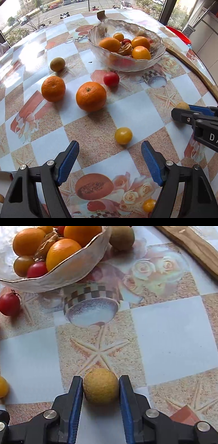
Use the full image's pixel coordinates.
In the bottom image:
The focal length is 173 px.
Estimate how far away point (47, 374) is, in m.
0.14
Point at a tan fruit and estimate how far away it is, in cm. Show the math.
Position in the image: (100, 385)
Endpoints: (101, 367), (101, 405)
Size in the image = 405 − 367 = 38 px
Real size ≈ 2.5 cm
Depth = focal length × real size ÷ size in the image = 173 × 2.5 ÷ 38 = 11.4 cm
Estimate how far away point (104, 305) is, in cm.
14.5
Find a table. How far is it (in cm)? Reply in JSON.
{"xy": [174, 328], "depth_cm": 13.0}
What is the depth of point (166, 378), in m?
0.12
